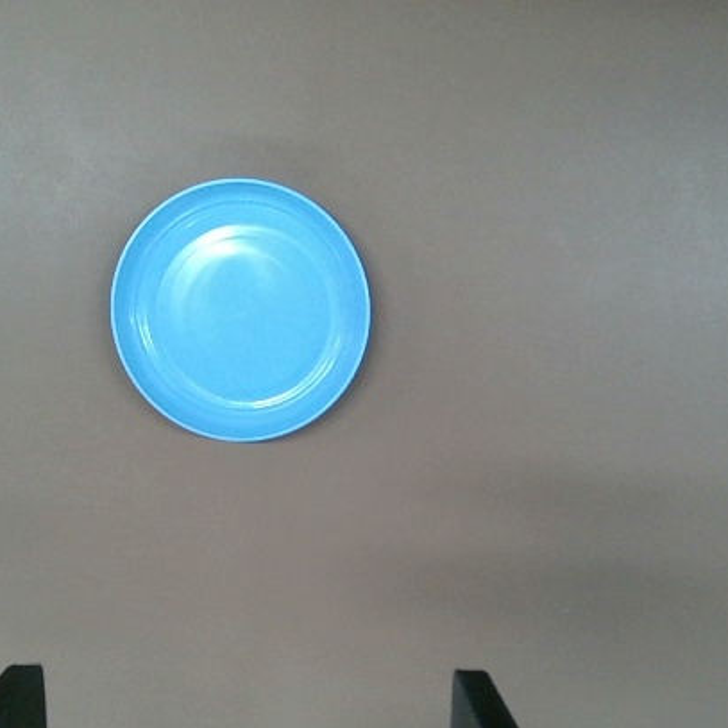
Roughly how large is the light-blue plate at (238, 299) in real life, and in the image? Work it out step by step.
Physical size ~ 20.0 cm
Opposite edges: (240, 179), (240, 440)
Apparent size = 440 - 179 = 261 px
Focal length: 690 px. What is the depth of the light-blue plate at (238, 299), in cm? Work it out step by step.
Depth = focal length * physical size / apparent size = 690 * 20.0 / 261 = 52.9 cm
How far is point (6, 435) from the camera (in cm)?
57.9
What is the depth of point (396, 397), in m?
0.565
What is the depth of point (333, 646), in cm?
60.9
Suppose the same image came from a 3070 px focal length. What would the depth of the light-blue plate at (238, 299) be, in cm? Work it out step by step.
Depth = focal length * physical size / apparent size = 3070 * 20.0 / 261 = 235.2 cm
